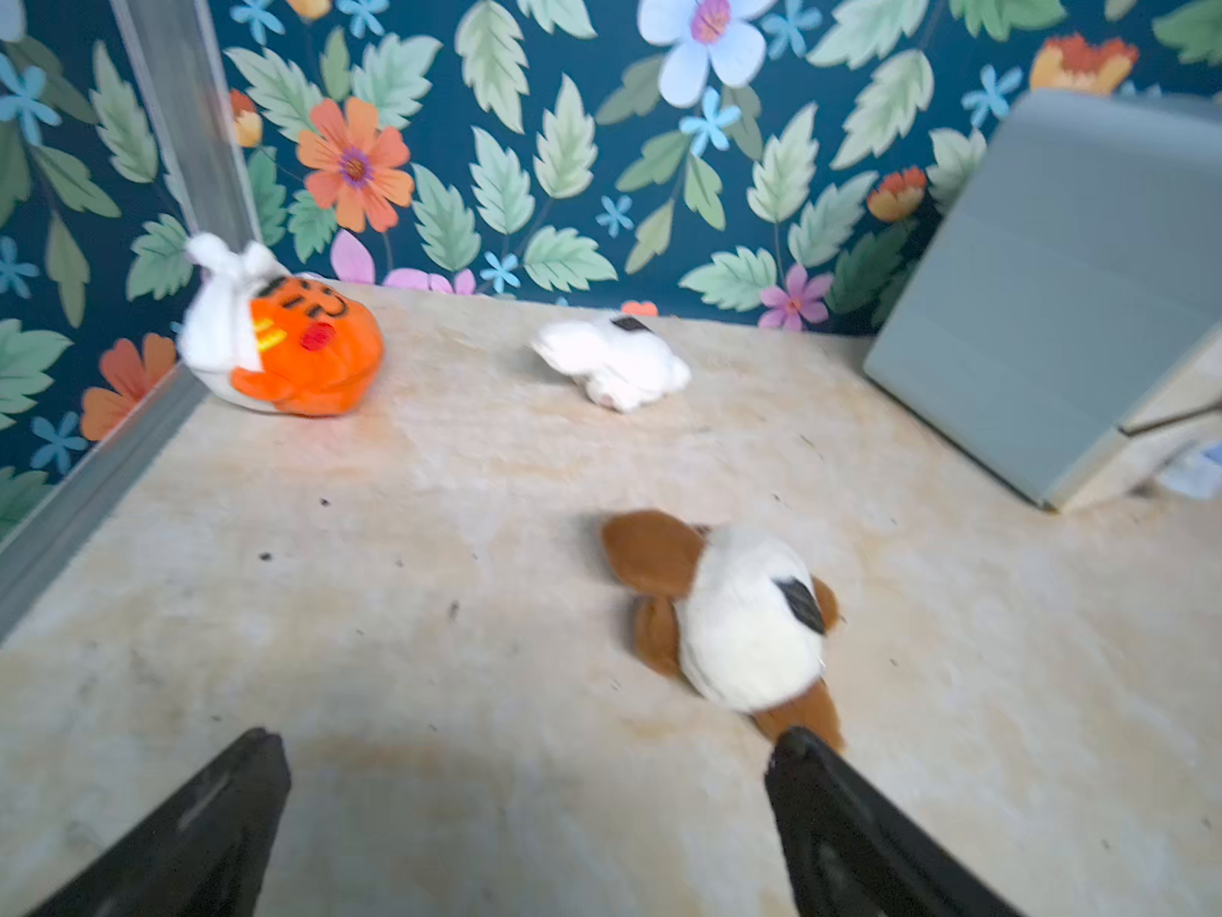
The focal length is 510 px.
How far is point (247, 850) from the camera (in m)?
0.077
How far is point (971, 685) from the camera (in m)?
0.211
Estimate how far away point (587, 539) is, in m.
0.245
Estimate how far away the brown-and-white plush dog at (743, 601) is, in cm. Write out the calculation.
Physical size ≈ 6.3 cm
Opposite edges: (692, 688), (781, 539)
Size in the image = √((781 − 692)² + (688 − 539)²) = 174 px
Distance = focal length × physical size / size in the image = 510 × 6.3 / 174 = 18.5 cm
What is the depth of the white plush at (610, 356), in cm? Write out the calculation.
Physical size ≈ 7.4 cm
Opposite edges: (566, 321), (661, 397)
Size in the image = √((661 − 566)² + (397 − 321)²) = 122 px
Distance = focal length × physical size / size in the image = 510 × 7.4 / 122 = 30.9 cm
